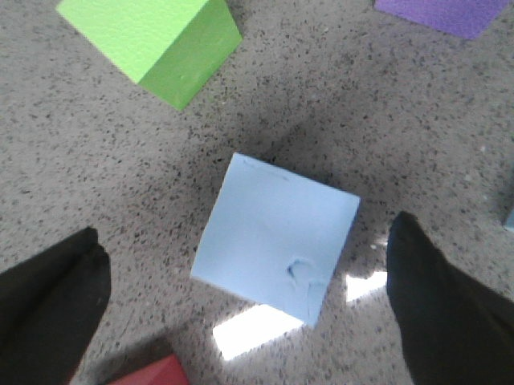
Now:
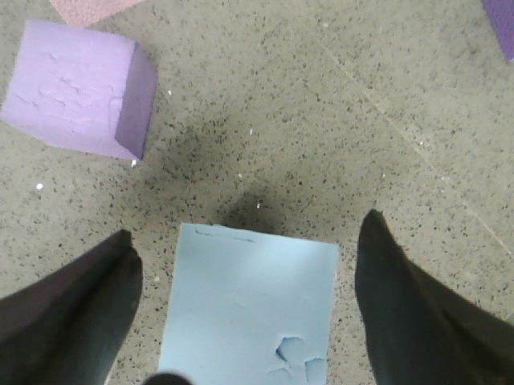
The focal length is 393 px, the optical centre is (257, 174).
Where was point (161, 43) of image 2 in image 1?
out of view
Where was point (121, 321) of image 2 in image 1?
on the gripper
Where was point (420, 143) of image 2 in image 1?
out of view
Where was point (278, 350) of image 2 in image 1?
moved
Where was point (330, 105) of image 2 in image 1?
out of view
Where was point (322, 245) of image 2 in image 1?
moved
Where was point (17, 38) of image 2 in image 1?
out of view
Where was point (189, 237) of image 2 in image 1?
moved
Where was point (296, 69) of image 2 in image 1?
out of view
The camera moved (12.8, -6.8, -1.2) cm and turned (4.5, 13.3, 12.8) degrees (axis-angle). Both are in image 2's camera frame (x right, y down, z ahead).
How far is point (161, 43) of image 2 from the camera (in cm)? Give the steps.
In image 1: out of view, so can't triangulate
Depth by eye ~ 27.8 cm
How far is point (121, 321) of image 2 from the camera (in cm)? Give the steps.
In image 1: it moves with the camera, so can't triangulate
Depth by eye ~ 10.1 cm
